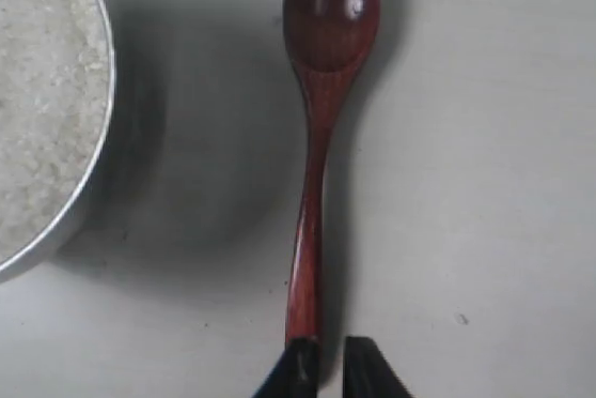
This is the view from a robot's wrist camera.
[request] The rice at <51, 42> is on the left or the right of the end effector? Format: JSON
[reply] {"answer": "left"}
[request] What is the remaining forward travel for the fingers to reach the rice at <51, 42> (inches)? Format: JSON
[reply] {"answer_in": 3.8}
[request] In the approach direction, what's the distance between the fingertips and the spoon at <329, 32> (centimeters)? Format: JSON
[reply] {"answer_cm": 12.7}
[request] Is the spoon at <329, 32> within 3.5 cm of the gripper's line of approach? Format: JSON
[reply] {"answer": false}
